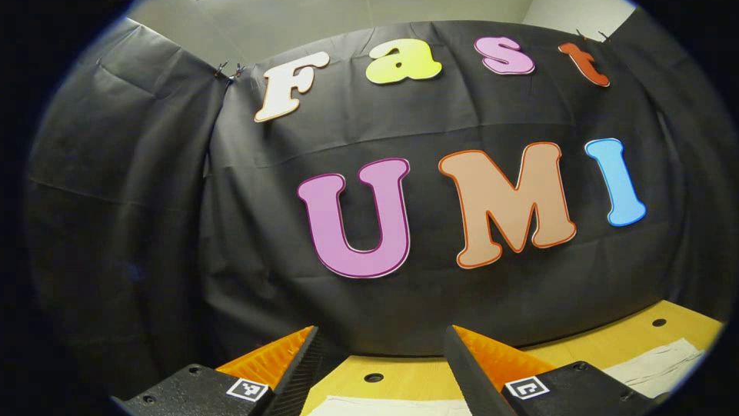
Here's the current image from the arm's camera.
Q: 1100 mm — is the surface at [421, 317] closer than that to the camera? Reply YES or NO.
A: YES.
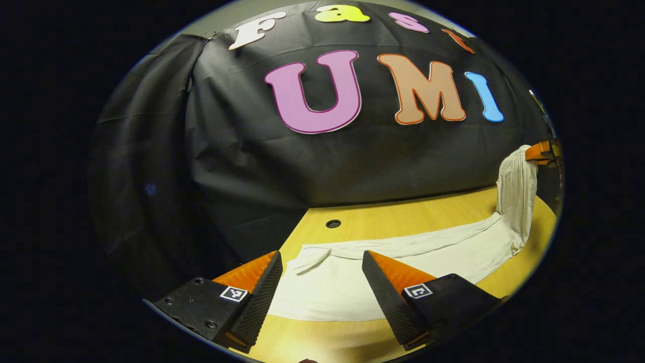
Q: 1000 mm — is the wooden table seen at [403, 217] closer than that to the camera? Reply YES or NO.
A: YES.
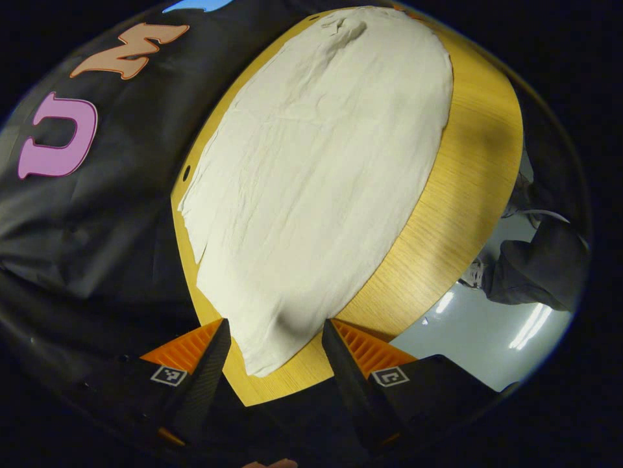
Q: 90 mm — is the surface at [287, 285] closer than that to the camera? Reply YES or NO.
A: NO.
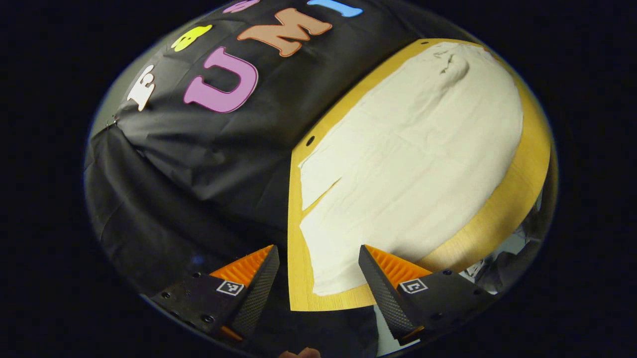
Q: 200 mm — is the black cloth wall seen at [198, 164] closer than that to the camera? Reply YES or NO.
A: NO.
